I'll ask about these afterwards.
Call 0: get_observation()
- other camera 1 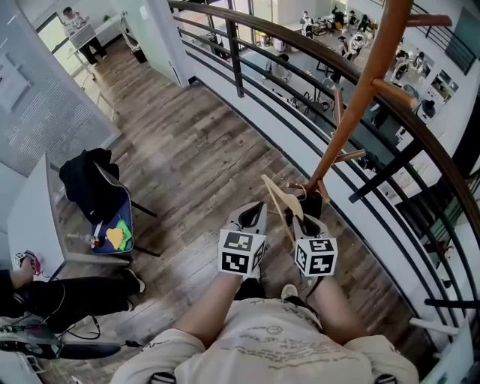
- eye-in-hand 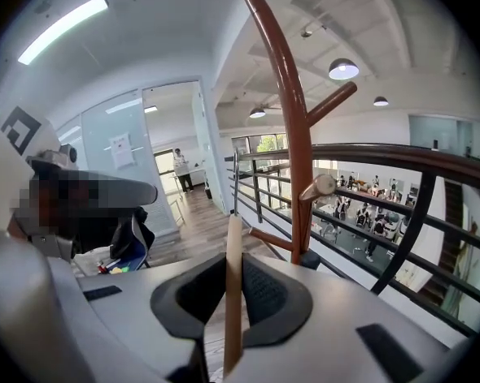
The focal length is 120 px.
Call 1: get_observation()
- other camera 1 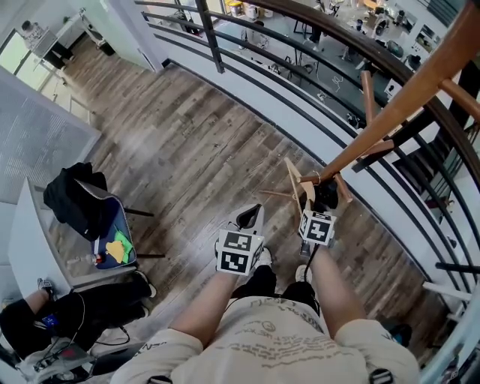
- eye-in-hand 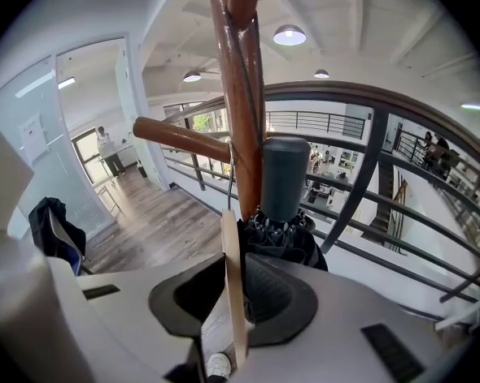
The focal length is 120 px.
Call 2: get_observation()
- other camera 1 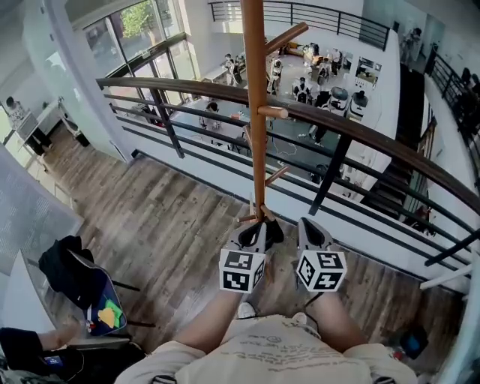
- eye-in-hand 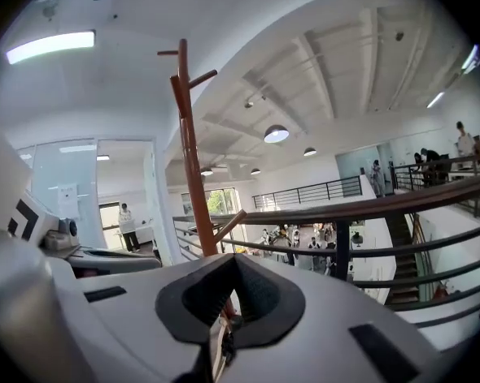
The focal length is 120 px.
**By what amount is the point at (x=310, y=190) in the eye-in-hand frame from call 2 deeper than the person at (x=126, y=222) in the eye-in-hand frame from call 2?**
3.24 meters.

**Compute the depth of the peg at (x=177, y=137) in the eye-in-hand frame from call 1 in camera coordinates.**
0.10 meters.

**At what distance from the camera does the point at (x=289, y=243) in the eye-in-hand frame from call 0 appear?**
0.21 meters.

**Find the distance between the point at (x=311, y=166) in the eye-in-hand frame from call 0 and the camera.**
0.15 meters.

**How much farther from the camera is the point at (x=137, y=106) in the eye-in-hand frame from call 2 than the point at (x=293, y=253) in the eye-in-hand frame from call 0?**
1.28 meters.

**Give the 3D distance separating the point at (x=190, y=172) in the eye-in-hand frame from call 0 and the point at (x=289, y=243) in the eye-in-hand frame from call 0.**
3.79 meters.

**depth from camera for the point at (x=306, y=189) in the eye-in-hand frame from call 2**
5.93 meters.

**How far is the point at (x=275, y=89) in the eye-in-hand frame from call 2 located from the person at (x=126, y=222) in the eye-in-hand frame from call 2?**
5.46 meters.

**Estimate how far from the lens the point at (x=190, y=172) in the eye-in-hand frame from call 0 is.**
3.58 meters.

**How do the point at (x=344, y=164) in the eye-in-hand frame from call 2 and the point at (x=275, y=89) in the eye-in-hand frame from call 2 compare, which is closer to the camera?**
The point at (x=275, y=89) in the eye-in-hand frame from call 2.

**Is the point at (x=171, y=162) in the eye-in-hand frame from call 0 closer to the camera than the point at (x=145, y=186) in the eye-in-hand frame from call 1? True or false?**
False.

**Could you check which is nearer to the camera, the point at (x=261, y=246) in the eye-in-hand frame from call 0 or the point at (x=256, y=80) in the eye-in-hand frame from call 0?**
The point at (x=261, y=246) in the eye-in-hand frame from call 0.

